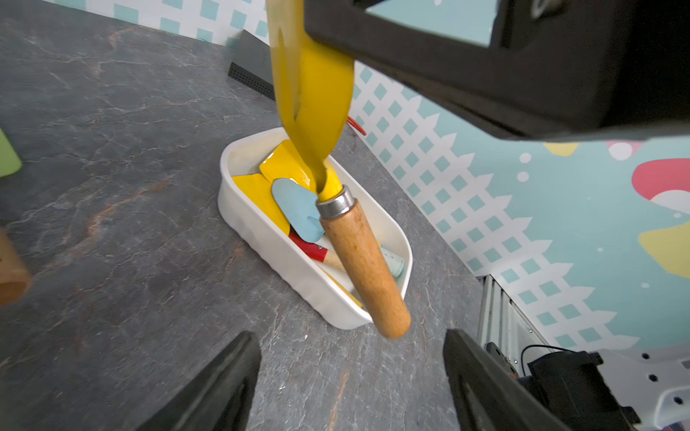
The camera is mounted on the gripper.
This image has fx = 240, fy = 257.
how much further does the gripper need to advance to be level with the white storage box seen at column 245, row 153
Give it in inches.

8.2 inches

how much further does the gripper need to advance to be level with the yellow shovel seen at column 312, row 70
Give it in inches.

1.1 inches

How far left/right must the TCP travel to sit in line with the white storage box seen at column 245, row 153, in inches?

left: 4.6 inches

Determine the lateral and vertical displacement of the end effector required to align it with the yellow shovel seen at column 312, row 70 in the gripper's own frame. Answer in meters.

left: 0.012 meters and up: 0.090 meters

